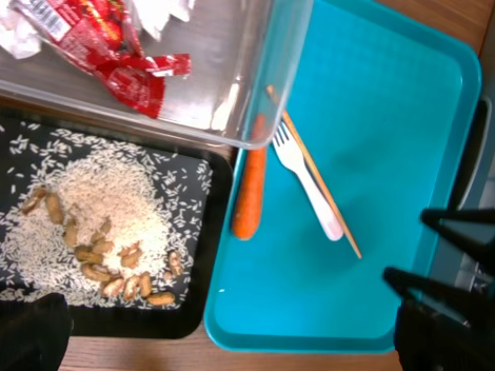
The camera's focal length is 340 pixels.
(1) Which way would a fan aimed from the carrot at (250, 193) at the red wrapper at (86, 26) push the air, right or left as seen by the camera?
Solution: left
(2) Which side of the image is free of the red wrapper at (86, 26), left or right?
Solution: right
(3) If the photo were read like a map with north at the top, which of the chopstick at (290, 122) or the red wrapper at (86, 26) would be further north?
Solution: the red wrapper
